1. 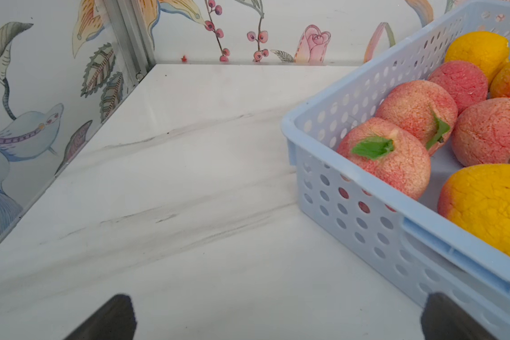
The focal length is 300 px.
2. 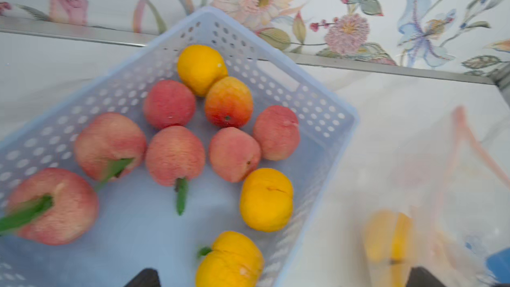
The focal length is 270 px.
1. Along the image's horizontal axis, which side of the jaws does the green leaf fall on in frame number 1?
Right.
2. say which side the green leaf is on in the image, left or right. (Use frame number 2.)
Left.
